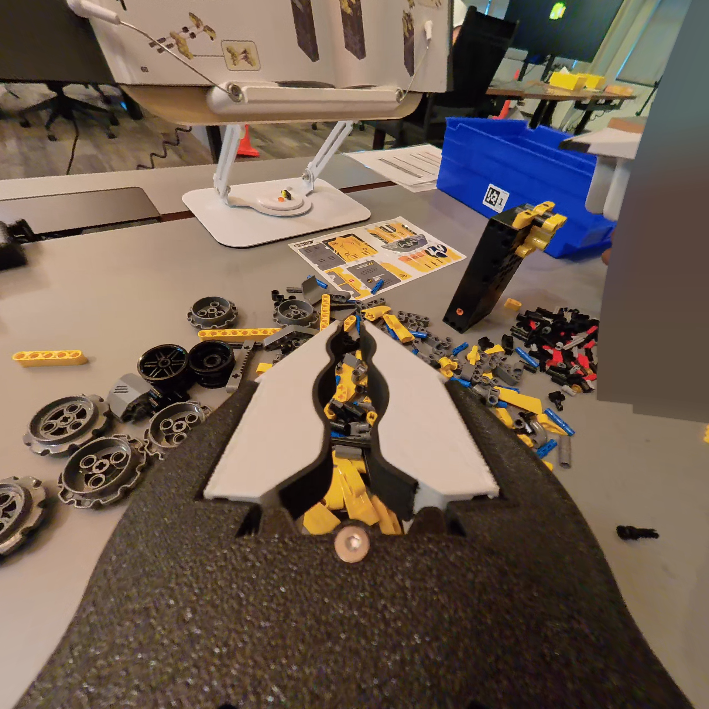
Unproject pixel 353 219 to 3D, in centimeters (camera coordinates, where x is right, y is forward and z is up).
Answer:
(-0.1, 42.0, 19.1)

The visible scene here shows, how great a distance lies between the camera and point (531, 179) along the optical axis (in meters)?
0.408

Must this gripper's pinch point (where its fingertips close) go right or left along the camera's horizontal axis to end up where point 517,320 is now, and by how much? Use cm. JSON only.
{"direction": "right", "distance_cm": 17.3}

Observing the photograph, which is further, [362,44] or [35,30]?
[362,44]

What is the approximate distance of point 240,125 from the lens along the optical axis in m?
0.279

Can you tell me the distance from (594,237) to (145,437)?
1.748 feet

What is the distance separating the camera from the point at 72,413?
17.8 centimetres

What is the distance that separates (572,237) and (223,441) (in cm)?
48.0

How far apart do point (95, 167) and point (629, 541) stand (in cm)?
309.0

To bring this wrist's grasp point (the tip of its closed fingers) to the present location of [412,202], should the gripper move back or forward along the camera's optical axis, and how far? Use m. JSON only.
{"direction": "forward", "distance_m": 0.347}

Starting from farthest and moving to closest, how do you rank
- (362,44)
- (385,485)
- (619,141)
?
1. (362,44)
2. (619,141)
3. (385,485)

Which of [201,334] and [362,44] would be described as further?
[362,44]

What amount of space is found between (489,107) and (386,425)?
10.567ft

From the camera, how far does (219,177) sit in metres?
0.361

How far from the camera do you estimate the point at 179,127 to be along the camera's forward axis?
2.810 metres

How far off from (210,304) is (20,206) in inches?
11.96

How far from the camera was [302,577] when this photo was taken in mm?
48

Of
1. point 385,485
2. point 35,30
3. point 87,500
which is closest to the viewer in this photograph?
point 385,485

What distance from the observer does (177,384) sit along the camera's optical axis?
201mm

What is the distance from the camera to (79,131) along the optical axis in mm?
2488

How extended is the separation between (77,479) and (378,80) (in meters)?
0.418

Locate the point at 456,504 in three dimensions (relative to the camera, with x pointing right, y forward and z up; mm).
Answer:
(21, 62, -32)

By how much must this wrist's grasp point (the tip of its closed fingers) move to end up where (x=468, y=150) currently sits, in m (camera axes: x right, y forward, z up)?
(0.181, 0.321, 0.311)

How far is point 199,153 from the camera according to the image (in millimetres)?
2493

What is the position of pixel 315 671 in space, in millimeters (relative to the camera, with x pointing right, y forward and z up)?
(-5, 39, -42)

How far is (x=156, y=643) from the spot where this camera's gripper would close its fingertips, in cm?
12.7
